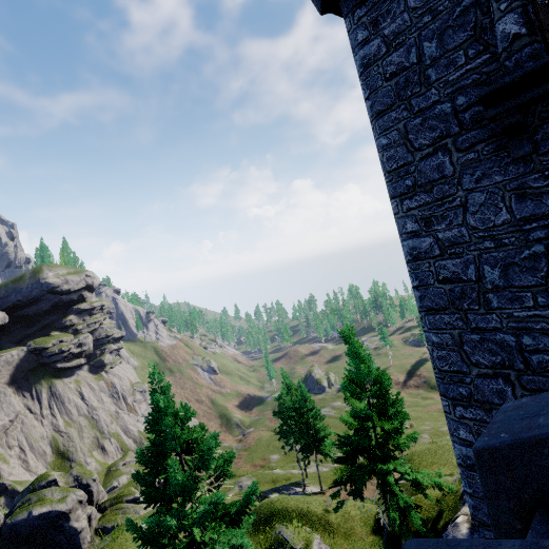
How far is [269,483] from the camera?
5289cm

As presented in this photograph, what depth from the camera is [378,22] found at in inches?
310

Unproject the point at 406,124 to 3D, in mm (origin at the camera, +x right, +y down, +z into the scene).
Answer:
(3050, -3522, 7876)

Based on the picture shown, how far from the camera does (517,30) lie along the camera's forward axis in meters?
5.88

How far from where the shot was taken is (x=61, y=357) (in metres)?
65.5

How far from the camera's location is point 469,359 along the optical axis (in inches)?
310

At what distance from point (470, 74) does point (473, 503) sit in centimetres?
949

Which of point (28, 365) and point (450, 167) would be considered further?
point (28, 365)

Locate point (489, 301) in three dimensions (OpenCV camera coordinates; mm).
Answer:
(4418, 536, 7323)

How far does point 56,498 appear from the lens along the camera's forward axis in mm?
28396

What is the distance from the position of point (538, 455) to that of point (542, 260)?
397 centimetres

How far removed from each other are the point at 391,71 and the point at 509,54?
2.50 metres

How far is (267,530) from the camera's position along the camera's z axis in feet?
70.4

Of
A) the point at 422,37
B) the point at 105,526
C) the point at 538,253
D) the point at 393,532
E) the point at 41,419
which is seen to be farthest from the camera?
the point at 41,419

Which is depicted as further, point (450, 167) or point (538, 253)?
point (450, 167)

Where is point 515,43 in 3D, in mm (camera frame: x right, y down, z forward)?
(4212, -4069, 5940)

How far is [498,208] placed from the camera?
6836 millimetres

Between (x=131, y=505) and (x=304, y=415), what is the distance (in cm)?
2174

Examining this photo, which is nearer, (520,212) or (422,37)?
(520,212)

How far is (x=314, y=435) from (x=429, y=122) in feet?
146

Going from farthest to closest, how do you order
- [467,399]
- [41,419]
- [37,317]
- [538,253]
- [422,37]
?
1. [37,317]
2. [41,419]
3. [467,399]
4. [422,37]
5. [538,253]

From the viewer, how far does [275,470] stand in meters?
56.8

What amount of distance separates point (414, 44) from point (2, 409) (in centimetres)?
7263
